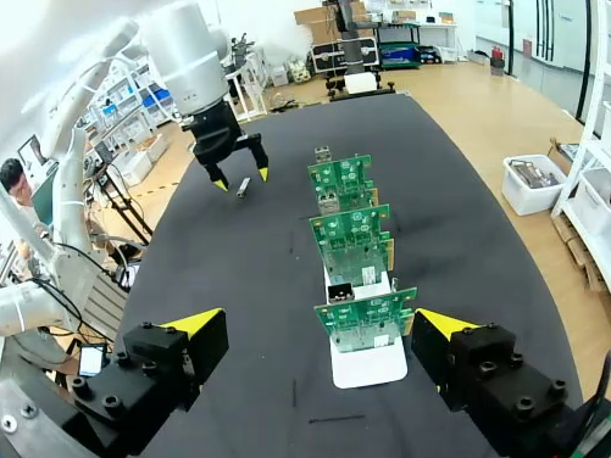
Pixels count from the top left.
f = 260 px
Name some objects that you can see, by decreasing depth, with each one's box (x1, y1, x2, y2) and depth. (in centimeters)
1. white plastic bin: [271, 66, 289, 86]; 306.8 cm
2. cardboard box: [393, 10, 417, 23]; 297.8 cm
3. white plastic bin: [146, 133, 167, 163]; 259.7 cm
4. cardboard box: [294, 1, 373, 45]; 249.9 cm
5. white plastic bin: [118, 151, 152, 186]; 224.9 cm
6. white plastic bin: [501, 155, 566, 216]; 112.3 cm
7. green circuit board: [307, 155, 378, 214]; 27.3 cm
8. white plastic stand: [324, 267, 407, 389]; 23.6 cm
9. green circuit board: [310, 205, 394, 286]; 23.1 cm
10. green circuit board: [315, 287, 417, 352]; 18.1 cm

